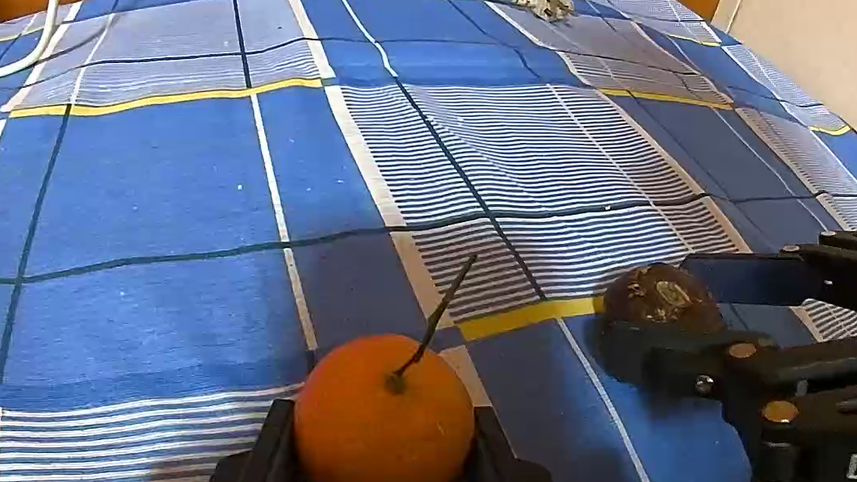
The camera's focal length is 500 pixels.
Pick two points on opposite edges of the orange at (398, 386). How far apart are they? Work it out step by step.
Physical size: about 3.5 cm
Endpoints: (303, 386), (465, 386)
Size in pixels = 465 - 303 = 162 px
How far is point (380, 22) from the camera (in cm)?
29.5
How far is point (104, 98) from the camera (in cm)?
20.8
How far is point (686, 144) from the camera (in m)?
0.259
